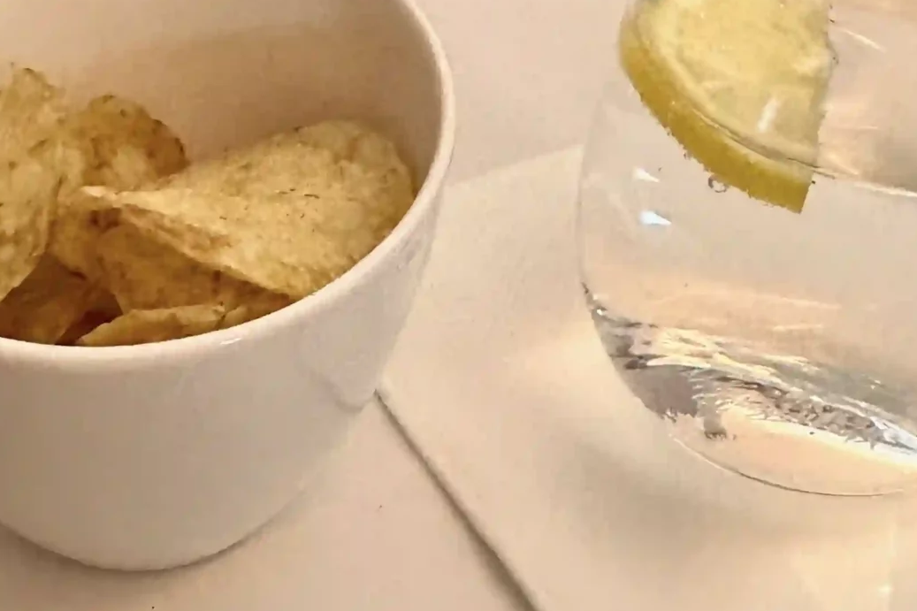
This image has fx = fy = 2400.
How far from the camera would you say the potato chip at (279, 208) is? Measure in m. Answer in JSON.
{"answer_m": 0.33}

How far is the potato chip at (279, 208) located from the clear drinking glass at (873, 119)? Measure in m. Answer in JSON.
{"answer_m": 0.08}

